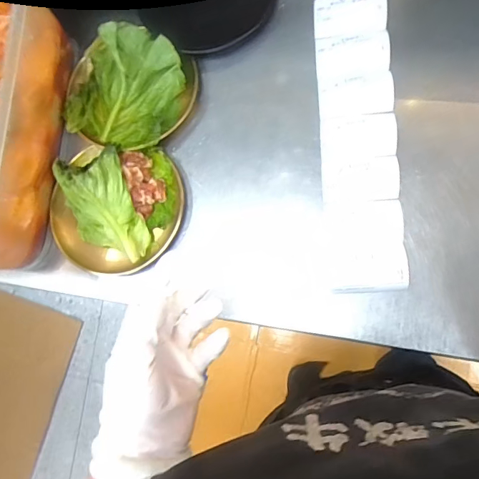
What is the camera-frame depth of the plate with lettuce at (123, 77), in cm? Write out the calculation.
Edges: (67, 86), (200, 86)
Actual span parallel to the image plane ≈ 15.6 cm
Span in the image = 200 − 67 = 133 px
Focal length ≈ 420 px
Depth = focal length × actual span ÷ span in the image = 420 × 15.6 ÷ 133 = 49.3 cm
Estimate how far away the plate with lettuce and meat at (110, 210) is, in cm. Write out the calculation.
Edges: (49, 209), (185, 209)
Actual span parallel to the image plane ≈ 15.6 cm
Span in the image = 185 − 49 = 136 px
Depth = focal length × actual span ÷ span in the image = 420 × 15.6 ÷ 136 = 48.2 cm
